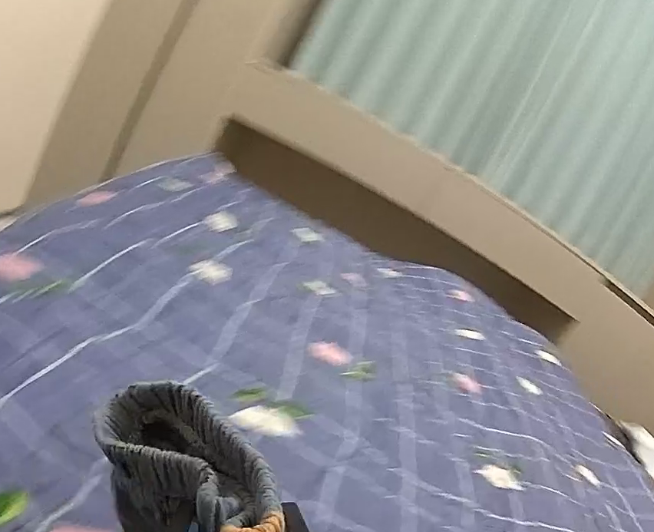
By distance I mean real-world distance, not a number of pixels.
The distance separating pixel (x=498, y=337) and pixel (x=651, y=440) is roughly 2.0 feet.
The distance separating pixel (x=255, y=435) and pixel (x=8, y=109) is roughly 5.1 feet.
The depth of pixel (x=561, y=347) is 6.5 feet.
